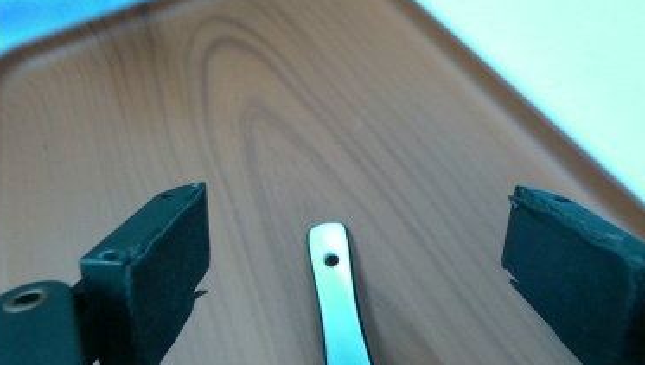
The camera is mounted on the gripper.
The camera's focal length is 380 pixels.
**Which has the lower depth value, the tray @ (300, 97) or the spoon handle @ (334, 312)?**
The spoon handle

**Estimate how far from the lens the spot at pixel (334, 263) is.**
0.158 m

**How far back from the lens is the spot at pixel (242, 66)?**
0.229 m

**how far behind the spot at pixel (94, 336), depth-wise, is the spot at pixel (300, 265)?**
0.096 m

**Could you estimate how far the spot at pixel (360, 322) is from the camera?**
0.144 m

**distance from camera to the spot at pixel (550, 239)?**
0.081 m

